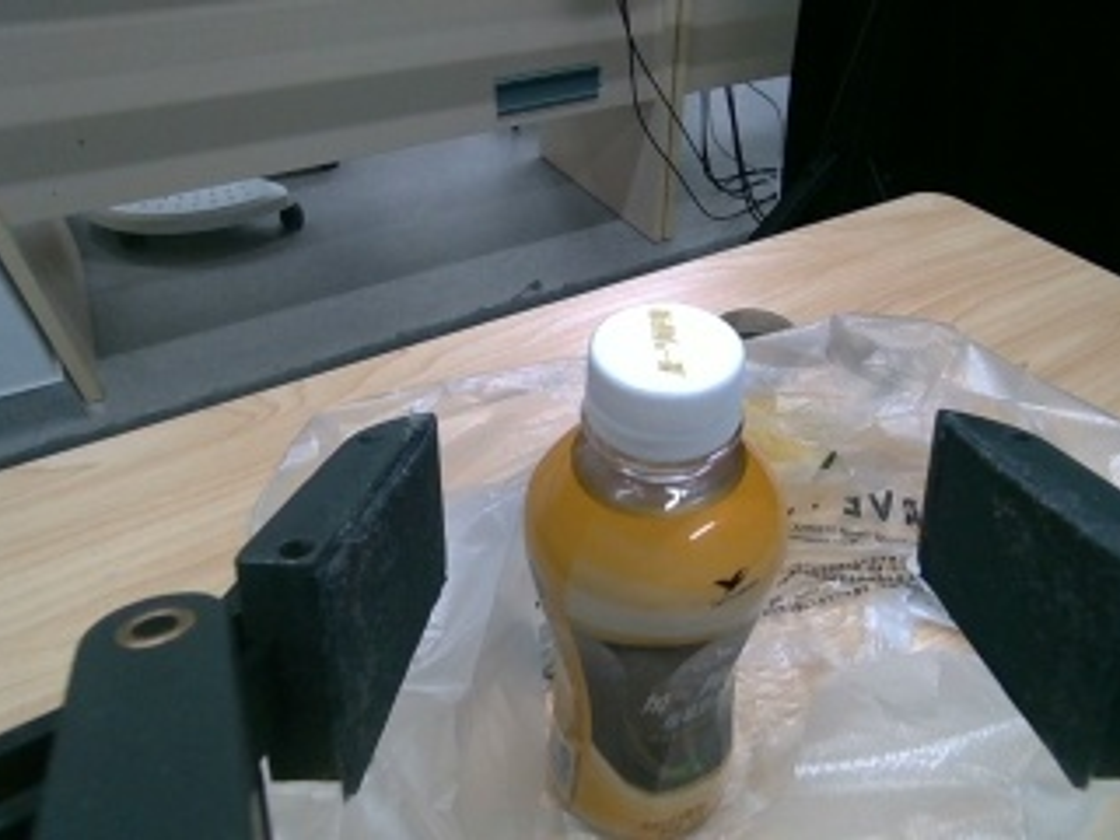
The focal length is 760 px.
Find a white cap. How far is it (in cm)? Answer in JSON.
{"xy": [663, 376], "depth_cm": 13.5}
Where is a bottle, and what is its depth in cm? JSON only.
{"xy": [652, 519], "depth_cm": 14.8}
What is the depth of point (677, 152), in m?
1.634
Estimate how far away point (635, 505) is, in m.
0.148
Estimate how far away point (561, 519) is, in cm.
15.5
